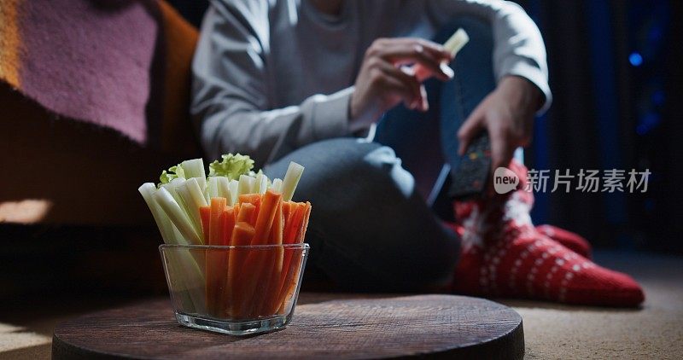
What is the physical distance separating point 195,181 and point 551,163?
0.62 m

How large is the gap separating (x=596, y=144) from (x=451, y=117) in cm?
44

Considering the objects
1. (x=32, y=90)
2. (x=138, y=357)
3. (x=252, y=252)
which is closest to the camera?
(x=138, y=357)

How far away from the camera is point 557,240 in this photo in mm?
1016

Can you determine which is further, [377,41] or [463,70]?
[463,70]

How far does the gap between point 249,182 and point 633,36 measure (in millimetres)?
1326

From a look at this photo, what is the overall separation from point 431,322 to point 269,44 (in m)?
0.61

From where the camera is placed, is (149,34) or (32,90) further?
(149,34)

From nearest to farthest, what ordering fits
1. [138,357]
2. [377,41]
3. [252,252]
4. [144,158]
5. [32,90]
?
[138,357], [252,252], [32,90], [377,41], [144,158]

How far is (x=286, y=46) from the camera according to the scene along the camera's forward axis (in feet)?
3.04

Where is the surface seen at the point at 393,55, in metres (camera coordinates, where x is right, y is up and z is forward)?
(0.06, 0.15, 0.72)

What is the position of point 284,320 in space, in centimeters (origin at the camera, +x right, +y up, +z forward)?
(-4, -10, 43)

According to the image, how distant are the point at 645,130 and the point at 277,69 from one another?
3.78 ft

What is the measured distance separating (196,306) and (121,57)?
1.55 ft

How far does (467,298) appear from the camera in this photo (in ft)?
1.92

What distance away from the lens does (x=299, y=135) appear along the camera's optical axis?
79 cm

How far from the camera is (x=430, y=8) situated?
0.97 meters

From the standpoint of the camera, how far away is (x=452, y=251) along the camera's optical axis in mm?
849

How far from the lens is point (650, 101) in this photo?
65.7 inches

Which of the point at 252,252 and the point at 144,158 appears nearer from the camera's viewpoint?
the point at 252,252

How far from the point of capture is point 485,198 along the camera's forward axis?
861 millimetres

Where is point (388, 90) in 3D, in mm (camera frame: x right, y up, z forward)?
(57, 111, 714)

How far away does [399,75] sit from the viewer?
71cm
